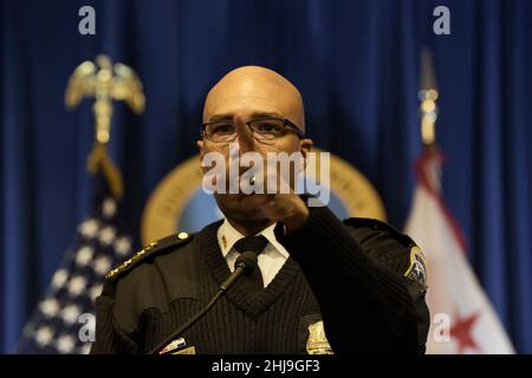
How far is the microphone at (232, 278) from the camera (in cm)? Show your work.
Edge pixels: (152, 353), (254, 252)
True size across the line of sight ≈ 23.0 cm
Size in pixels = √((254 − 152)² + (353 − 252)²) = 144 px
Focal length ≈ 1570 px
Depth = focal length × true size / size in pixels = 1570 × 23.0 / 144 = 250.8 cm
